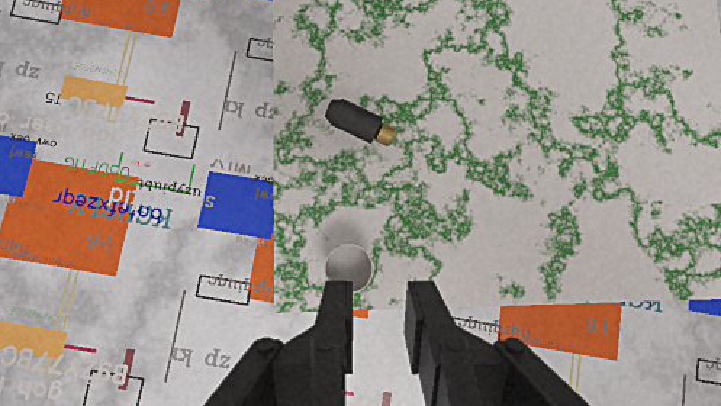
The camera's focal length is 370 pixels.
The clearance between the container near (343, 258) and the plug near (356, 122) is 7.6 cm.
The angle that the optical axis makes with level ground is 84°.
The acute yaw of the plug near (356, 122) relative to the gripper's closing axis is 25°.
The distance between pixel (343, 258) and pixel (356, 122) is 10.0 cm.
